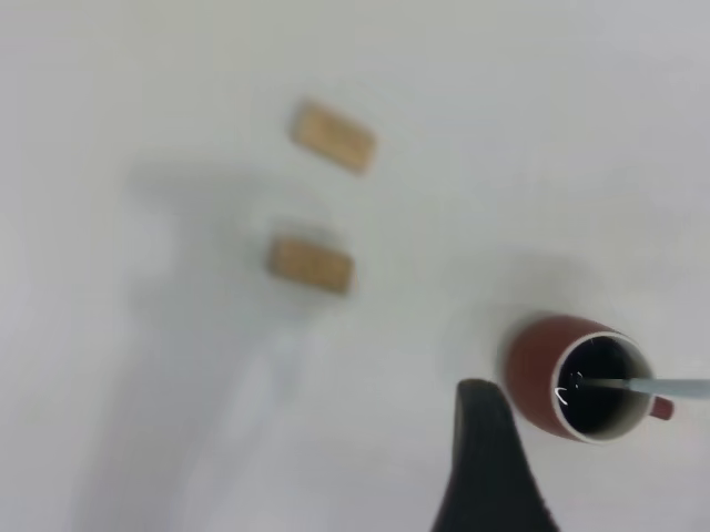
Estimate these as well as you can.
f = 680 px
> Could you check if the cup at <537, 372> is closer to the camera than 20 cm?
no
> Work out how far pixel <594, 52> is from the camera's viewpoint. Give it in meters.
~0.562 m
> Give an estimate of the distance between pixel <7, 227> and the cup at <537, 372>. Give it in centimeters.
~40.0 cm
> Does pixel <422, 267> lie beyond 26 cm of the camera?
yes
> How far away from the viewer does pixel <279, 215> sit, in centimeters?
~52.3 cm
